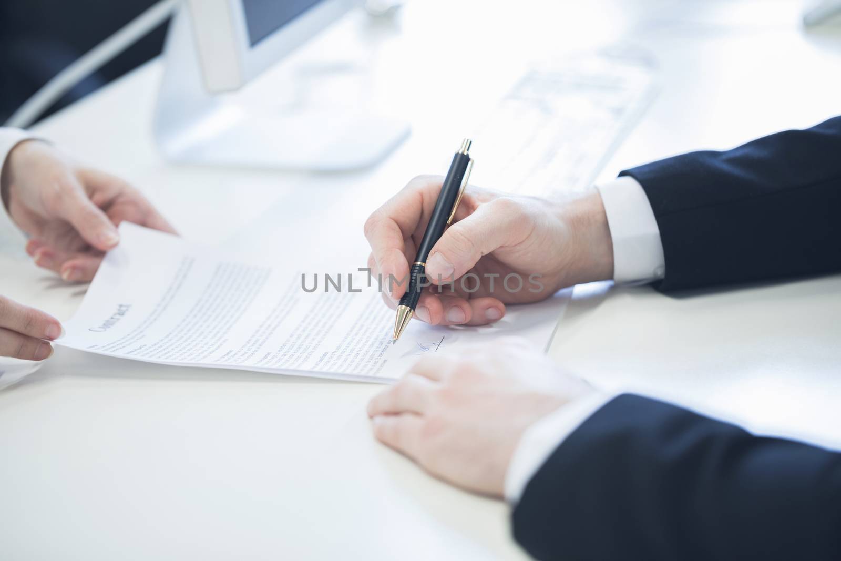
1. What's the span of the ballpoint pen near [435, 232] along its longest direction?
130 mm
2. Quick question, how long is the contract document?
284 mm
3. Planning a pinch grasp on the ballpoint pen near [435, 232]: how wide is it?
10 mm
4. Report the depth value at the keyboard.
898 mm
5. what is distance of the ballpoint pen near [435, 232] to the camera
676 mm
